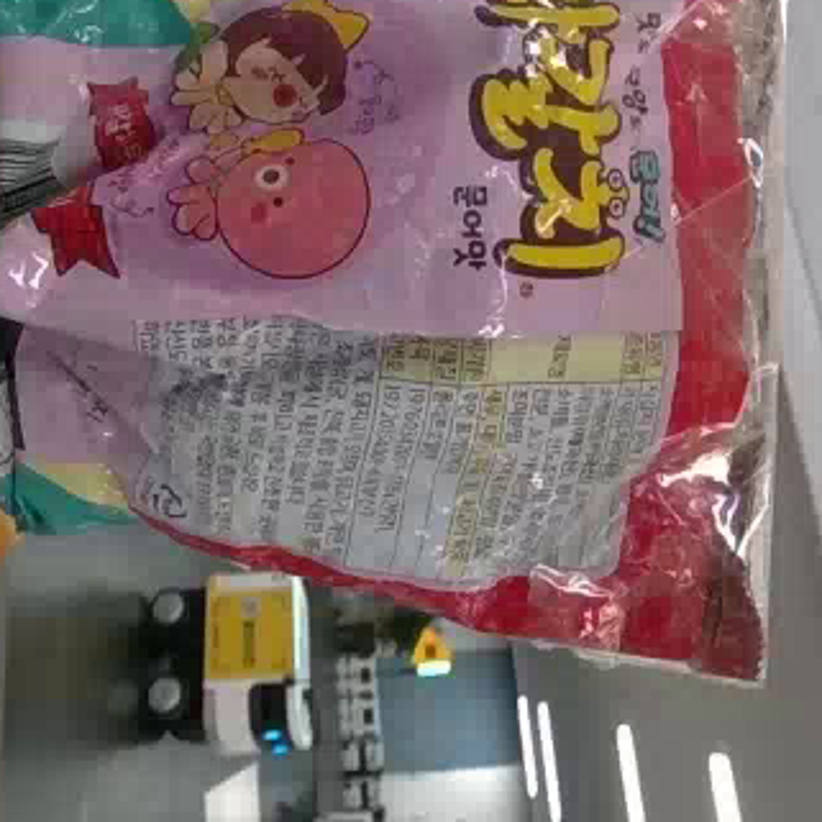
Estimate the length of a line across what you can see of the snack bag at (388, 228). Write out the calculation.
Actual span ≈ 13.4 cm
Edges: (18, 220), (763, 238)
Span in the image = √((763 − 18)² + (238 − 220)²) = 745 px
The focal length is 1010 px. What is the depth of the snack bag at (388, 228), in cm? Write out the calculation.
Depth = focal length × actual span ÷ span in the image = 1010 × 13.4 ÷ 745 = 18.2 cm
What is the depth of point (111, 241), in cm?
16.9
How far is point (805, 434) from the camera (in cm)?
29.2
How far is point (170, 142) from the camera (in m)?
0.181
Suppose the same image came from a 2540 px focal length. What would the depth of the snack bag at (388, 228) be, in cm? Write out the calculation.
Depth = focal length × actual span ÷ span in the image = 2540 × 13.4 ÷ 745 = 45.7 cm
